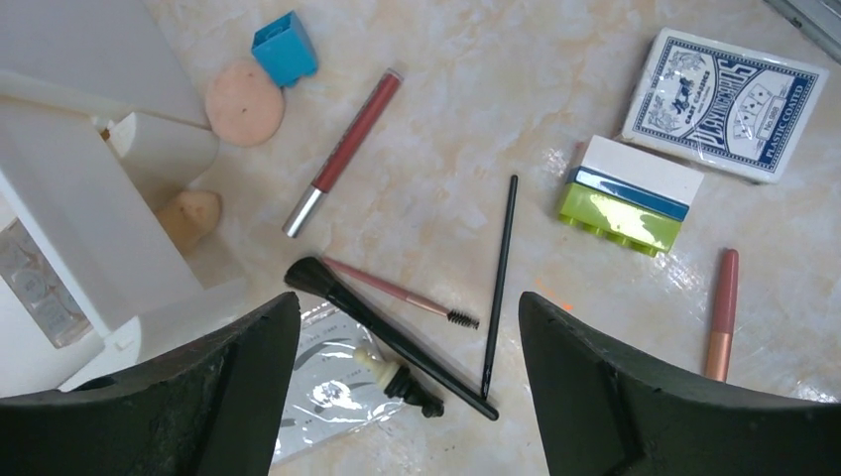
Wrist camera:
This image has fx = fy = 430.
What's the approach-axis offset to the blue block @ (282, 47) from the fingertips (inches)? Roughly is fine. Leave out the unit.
7
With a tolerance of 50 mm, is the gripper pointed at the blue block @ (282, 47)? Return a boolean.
False
